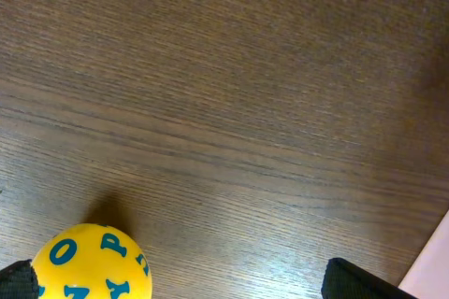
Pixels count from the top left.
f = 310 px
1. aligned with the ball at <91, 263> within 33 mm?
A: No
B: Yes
A
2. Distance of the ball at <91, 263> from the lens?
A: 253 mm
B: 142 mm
B
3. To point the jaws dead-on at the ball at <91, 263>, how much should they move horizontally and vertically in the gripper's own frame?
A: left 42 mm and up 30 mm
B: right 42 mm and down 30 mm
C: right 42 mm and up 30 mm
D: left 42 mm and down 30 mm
D
